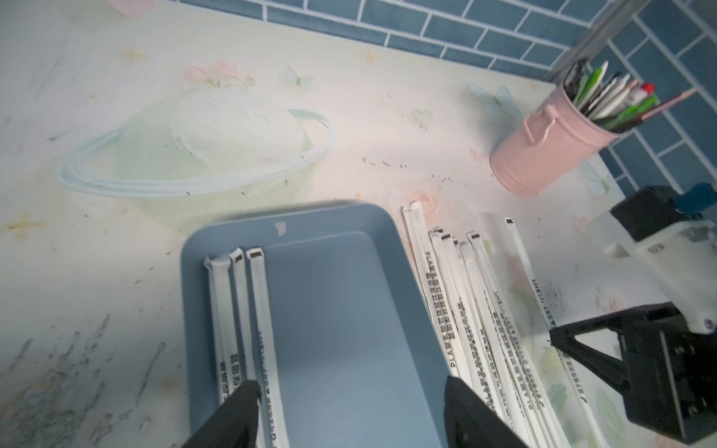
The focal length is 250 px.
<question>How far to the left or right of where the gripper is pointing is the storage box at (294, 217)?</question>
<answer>About 2.0 inches left.</answer>
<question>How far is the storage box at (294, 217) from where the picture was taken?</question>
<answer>Somewhere near 9.0 inches.</answer>
